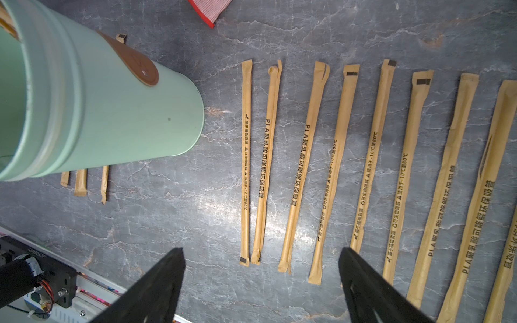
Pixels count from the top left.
[request] How far should the hand move laterally to line up with the mint-green cup?
(A) right by 0.107 m
(B) left by 0.107 m
[reply] B
[request] From the wrist camera's point of view, how high or low is the mint-green cup relative to the gripper's aim?
(A) down by 0.060 m
(B) up by 0.060 m
[reply] B
